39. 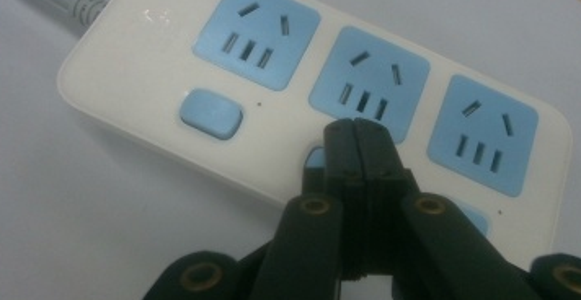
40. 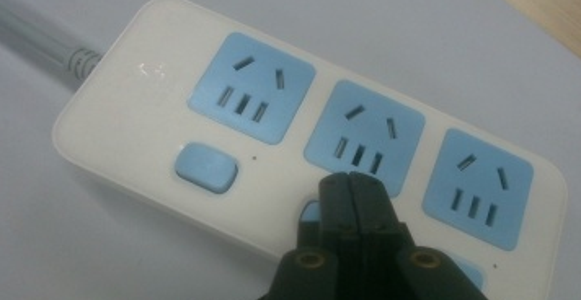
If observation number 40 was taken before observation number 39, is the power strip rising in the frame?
yes
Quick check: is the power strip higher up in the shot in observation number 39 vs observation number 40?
yes
